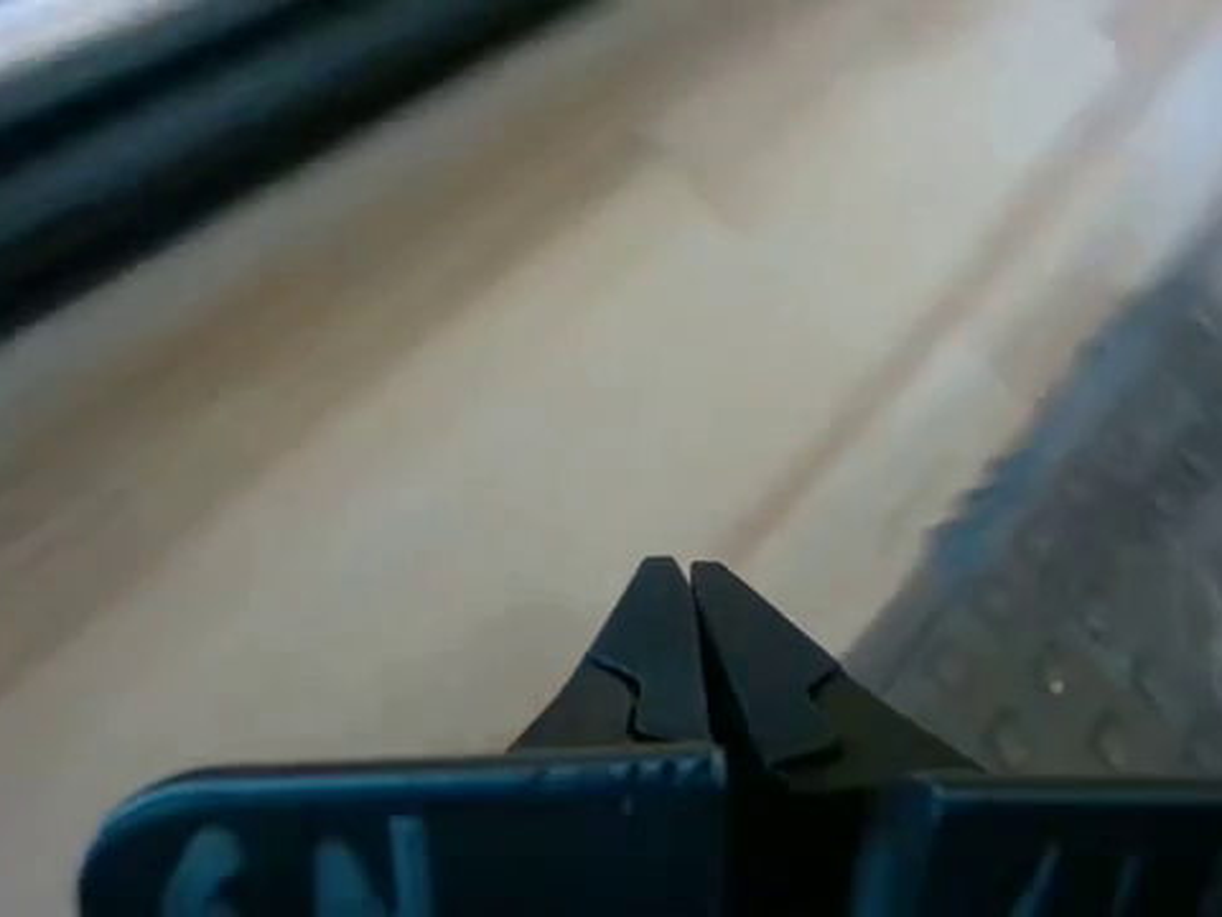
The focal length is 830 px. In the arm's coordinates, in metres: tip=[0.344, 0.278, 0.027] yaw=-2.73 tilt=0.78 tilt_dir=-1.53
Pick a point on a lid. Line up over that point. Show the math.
Lid: pixel (1187, 561)
Where the gripper would land: (646, 635)
Gap right in the picture ≈ 0.123 m
Gap up in the picture ≈ 0.023 m
Picture right, in the arm's axes = (cos(yaw), sin(yaw)) = (cos(-2.73), sin(-2.73)) = (-0.916, -0.400)
Picture up, in the arm's axes = (-sin(yaw), cos(yaw)) = (0.400, -0.916)
Move = gap right * picture right + gap up * picture up = 0.123 * (-0.916, -0.400) + 0.023 * (0.400, -0.916) = (-0.103, -0.070) m
Target = tip + move = (0.344, 0.278) + (-0.103, -0.070) = (0.241, 0.208) m
Distance to move = sqrt((-0.103)^2 + (-0.070)^2) = 0.125 m
Already lined up (within 0.02 m)? 0.125 >= 0.02, so no
